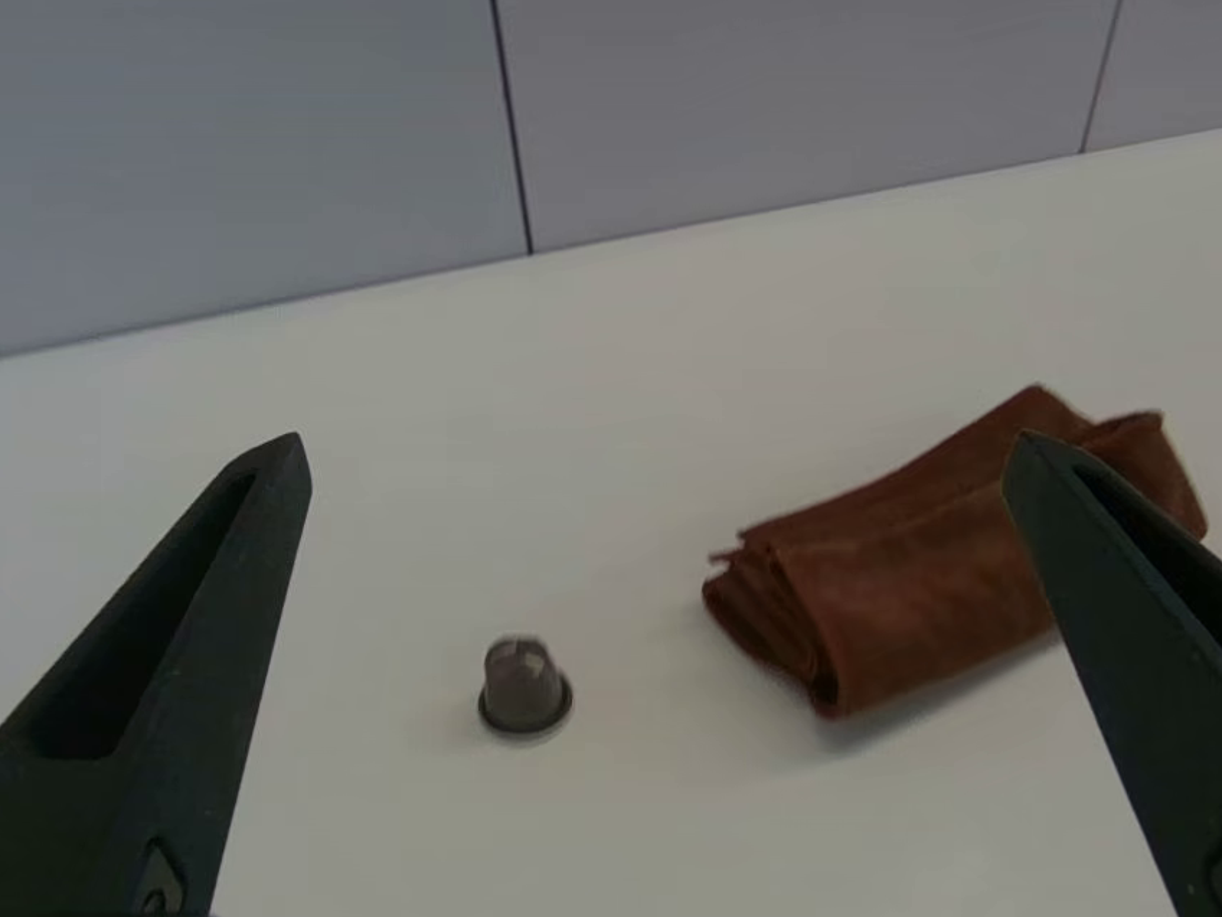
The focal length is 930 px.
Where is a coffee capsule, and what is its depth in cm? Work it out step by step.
Position in the image: (523, 688)
Endpoints: (520, 736), (534, 636)
Span in the image = √((534 - 520)² + (736 - 636)²) = 101 px
True span ≈ 3.8 cm
Depth = focal length × true span / span in the image = 930 × 3.8 / 101 = 35.0 cm
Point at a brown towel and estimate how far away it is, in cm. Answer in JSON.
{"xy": [946, 564], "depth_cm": 33.8}
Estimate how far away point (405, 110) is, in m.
0.547
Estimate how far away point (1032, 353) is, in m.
0.484
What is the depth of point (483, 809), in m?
0.320
